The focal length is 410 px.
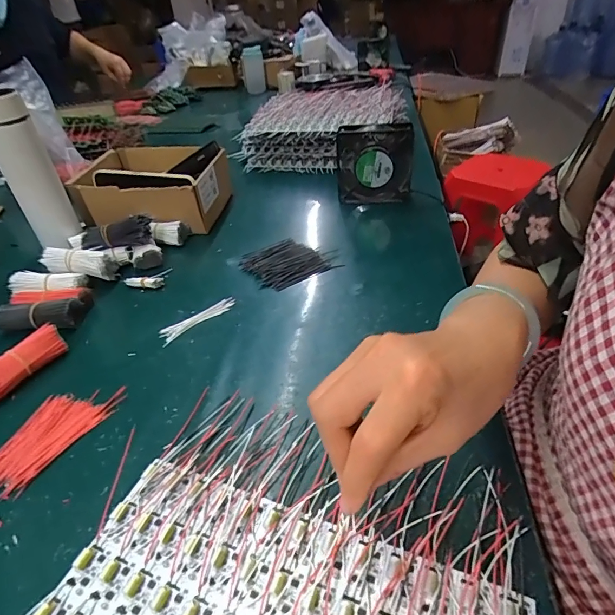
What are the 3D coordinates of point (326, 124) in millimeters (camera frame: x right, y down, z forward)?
(37, -357, 804)

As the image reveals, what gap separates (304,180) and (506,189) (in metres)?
0.950

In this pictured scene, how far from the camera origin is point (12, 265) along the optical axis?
632mm

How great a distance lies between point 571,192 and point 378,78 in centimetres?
143.0

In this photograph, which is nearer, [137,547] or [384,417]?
[384,417]

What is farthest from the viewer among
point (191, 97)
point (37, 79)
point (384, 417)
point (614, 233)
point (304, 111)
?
point (191, 97)

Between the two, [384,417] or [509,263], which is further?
[509,263]

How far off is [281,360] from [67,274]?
33.0cm

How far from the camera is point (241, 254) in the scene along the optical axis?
59.8 centimetres

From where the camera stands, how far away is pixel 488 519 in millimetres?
292

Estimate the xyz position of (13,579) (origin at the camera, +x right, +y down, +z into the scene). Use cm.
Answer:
(-20.3, 18.8, 28.4)

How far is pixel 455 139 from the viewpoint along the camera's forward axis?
1721 millimetres

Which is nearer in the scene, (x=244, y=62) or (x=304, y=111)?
(x=304, y=111)

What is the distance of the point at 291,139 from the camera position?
0.819 meters

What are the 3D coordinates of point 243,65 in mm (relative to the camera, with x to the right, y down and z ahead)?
(-237, -894, 1518)

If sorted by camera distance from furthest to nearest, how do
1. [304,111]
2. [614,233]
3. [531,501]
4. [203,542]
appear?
[304,111] > [531,501] > [203,542] > [614,233]

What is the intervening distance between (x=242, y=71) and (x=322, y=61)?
1.100 ft

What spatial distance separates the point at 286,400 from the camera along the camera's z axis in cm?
38.5

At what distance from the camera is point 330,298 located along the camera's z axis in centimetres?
50.6

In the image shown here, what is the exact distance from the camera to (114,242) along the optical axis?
583mm

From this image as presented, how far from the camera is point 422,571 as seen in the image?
0.265 m

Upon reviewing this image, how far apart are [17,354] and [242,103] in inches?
52.97

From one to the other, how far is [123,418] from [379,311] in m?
0.293
